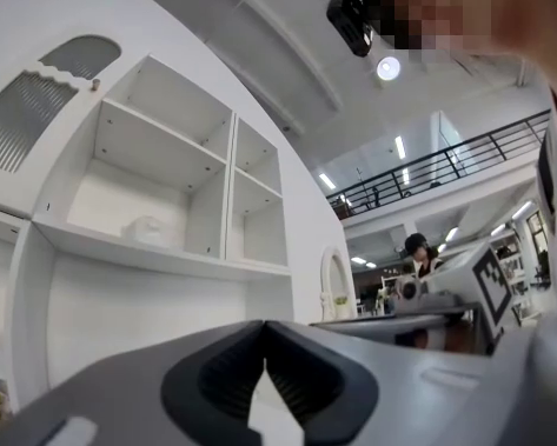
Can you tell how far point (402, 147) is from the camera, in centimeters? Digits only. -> 495.1
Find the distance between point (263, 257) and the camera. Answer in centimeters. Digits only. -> 71.4
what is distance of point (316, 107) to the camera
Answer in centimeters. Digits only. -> 449.0
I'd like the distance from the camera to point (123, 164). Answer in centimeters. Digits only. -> 44.7
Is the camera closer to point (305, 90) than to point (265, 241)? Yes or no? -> No.
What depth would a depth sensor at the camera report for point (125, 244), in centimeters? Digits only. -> 25.2
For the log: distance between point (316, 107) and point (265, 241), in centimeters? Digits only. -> 512.7
